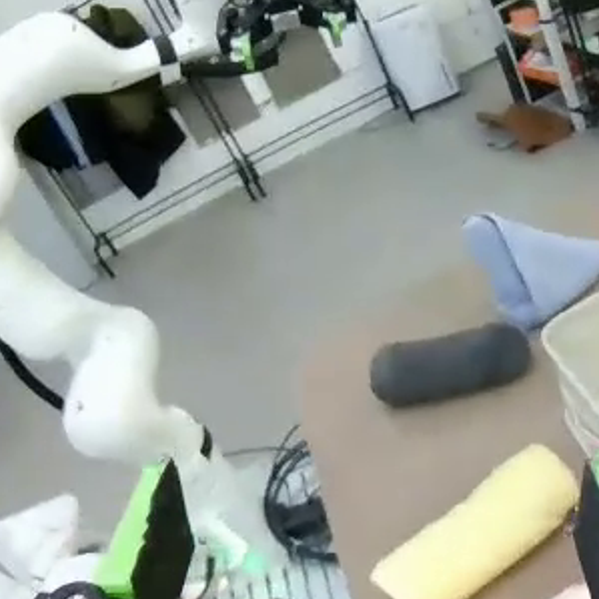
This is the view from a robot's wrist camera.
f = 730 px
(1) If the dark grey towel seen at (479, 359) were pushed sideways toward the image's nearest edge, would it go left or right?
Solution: right
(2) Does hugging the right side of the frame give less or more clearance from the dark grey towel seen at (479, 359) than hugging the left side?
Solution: less
